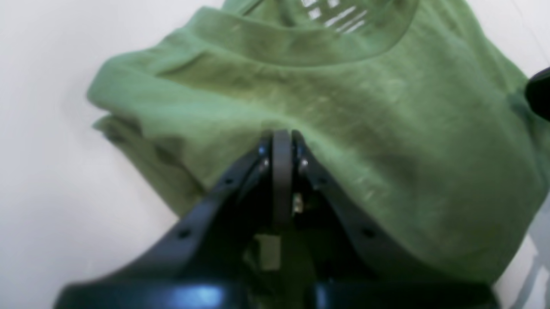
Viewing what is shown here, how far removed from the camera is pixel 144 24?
0.14 meters

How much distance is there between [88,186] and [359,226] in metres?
0.14

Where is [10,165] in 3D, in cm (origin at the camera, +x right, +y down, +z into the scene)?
(-14.3, 0.4, 12.1)

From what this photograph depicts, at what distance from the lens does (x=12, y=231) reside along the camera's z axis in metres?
0.12

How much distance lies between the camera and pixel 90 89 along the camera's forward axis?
0.13m

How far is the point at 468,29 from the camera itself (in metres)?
0.17

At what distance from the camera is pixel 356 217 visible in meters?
0.07

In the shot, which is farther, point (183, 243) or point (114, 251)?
point (114, 251)

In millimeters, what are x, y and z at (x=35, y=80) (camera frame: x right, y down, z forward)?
(-135, -42, 126)

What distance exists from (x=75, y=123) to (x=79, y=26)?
5.8cm

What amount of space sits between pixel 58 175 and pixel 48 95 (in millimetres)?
45

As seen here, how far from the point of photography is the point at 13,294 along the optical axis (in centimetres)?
11.5

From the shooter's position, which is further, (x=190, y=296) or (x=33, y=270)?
(x=33, y=270)

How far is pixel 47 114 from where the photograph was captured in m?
0.12

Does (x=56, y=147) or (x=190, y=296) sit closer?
(x=190, y=296)

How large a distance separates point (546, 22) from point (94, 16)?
334 mm

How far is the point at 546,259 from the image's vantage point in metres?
0.15

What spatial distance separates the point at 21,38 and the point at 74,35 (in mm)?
28

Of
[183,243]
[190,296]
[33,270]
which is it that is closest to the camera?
[190,296]

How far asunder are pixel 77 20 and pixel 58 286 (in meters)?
0.15

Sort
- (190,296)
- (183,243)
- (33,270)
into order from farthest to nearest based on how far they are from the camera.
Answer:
1. (33,270)
2. (183,243)
3. (190,296)

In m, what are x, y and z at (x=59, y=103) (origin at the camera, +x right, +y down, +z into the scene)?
(-0.121, -0.030, 0.126)

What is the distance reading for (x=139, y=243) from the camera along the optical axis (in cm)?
12.4
